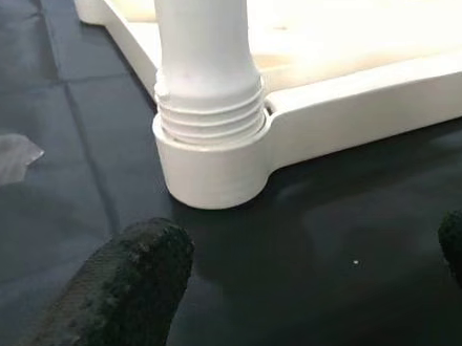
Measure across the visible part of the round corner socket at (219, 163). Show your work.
Real size ≈ 5.5 cm
Edges: (160, 161), (272, 165)
Size in the image = √((272 − 160)² + (165 − 161)²) = 112 px
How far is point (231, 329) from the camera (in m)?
0.158
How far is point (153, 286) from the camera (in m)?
0.079
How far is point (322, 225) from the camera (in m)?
0.200
